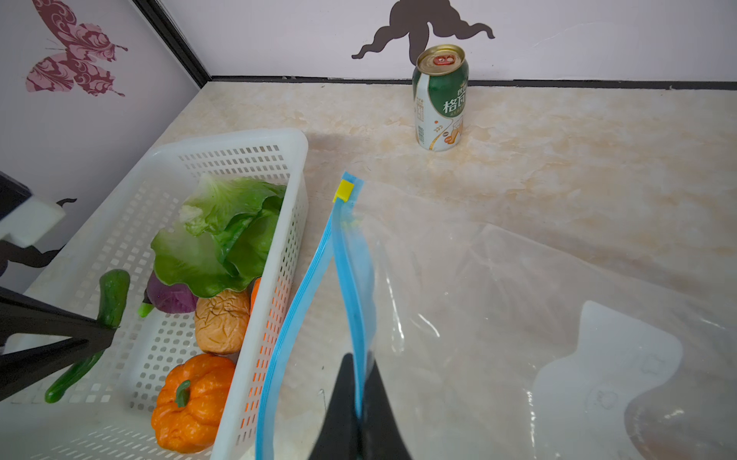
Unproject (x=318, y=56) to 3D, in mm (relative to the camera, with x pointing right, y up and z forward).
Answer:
(-84, 320, 545)

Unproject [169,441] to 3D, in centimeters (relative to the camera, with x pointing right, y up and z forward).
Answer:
(-16.5, -18.4, 22.7)

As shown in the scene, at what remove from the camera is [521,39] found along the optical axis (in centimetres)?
39.9

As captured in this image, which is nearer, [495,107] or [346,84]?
[495,107]

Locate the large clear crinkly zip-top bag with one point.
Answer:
(518,318)

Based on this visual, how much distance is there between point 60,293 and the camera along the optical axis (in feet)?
0.976

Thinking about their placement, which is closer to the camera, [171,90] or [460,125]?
[460,125]

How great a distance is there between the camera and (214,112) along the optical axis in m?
0.587

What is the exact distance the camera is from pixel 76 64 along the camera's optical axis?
504 millimetres

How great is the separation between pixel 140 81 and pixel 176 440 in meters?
0.701

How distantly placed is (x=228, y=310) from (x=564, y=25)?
56.8cm

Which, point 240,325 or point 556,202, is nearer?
point 240,325

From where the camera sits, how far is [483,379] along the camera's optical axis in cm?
23.6

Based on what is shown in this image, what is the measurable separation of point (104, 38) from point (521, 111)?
804 mm

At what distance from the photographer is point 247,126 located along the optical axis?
53.0 cm

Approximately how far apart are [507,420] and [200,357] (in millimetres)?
291

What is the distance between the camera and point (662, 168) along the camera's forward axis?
29.2 cm

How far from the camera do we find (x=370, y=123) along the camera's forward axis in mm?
445
